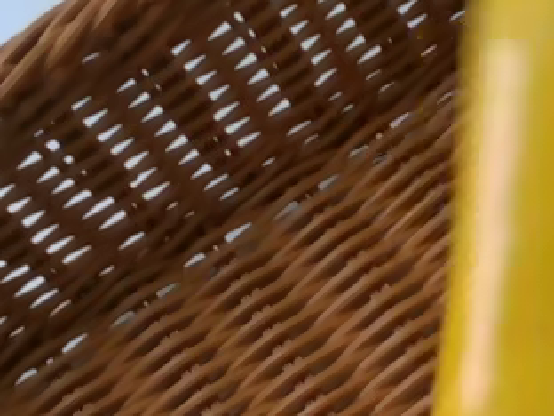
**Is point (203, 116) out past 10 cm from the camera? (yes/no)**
yes

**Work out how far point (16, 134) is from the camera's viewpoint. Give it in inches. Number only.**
8.9

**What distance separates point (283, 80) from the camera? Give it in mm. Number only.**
250

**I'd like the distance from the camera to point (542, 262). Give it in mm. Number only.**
184

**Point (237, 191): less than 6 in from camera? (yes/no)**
no

